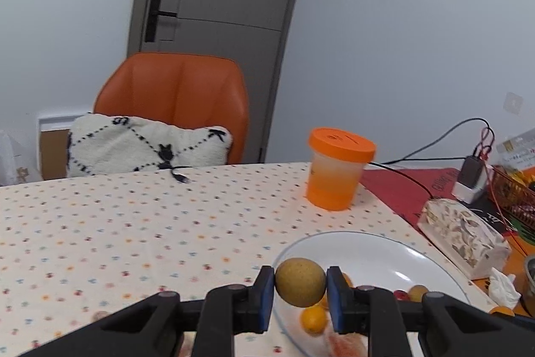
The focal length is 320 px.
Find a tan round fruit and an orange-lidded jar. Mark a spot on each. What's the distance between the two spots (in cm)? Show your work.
Tan round fruit: pixel (299, 278), depth ≈ 14.3 cm
Orange-lidded jar: pixel (342, 153), depth ≈ 43.5 cm
Gap across the image ≈ 11.4 cm
Depth gap = 43.5 - 14.3 = 29.2 cm
Distance = √(gap across the image² + depth gap²) = √(11.4² + 29.2²) = 31.3 cm
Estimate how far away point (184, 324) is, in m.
0.093
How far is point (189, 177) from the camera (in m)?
0.487
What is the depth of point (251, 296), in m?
0.108
